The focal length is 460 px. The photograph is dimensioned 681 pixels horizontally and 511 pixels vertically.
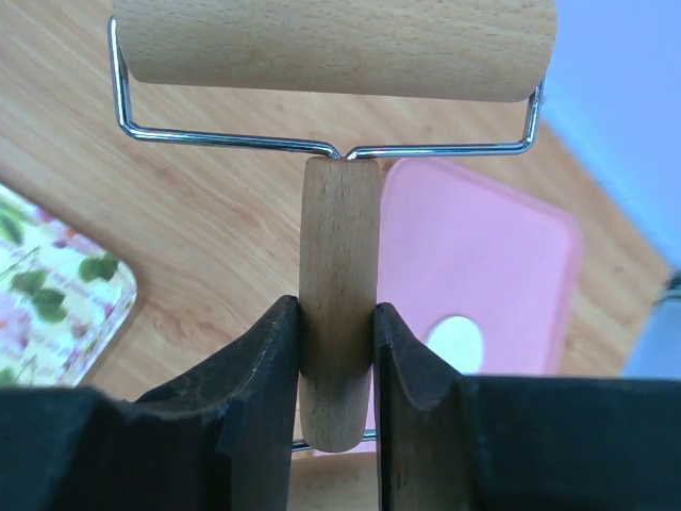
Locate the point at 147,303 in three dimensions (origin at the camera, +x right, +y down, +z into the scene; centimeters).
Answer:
(-13.1, 3.3, 31.5)

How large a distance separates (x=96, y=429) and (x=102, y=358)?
0.311m

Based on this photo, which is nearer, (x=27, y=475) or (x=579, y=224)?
(x=27, y=475)

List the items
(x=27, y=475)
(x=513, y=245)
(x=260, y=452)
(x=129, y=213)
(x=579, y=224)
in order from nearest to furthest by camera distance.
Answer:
(x=27, y=475), (x=260, y=452), (x=129, y=213), (x=513, y=245), (x=579, y=224)

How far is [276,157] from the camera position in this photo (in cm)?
34.5

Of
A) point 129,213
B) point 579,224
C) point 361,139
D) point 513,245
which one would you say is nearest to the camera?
point 129,213

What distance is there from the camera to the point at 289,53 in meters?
0.104

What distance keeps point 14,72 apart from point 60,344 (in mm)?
171

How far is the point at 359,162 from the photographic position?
121mm

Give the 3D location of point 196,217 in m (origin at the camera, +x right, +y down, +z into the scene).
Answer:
(-0.102, -0.027, 0.326)

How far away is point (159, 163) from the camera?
31.6 cm

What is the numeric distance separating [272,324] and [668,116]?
41.5cm

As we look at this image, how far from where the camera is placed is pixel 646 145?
1.344 feet

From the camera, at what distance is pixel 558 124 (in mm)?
449

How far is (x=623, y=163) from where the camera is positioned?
1.467 ft

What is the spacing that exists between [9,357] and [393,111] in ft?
1.057

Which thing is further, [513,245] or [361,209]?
[513,245]

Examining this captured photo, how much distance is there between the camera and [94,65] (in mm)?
300

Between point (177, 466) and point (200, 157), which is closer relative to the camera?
point (177, 466)

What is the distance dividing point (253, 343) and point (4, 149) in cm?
27.5

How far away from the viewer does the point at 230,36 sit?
10.1 centimetres

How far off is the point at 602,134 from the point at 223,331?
0.392 metres

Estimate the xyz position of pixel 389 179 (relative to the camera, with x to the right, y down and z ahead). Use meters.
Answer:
(0.041, -0.063, 0.377)
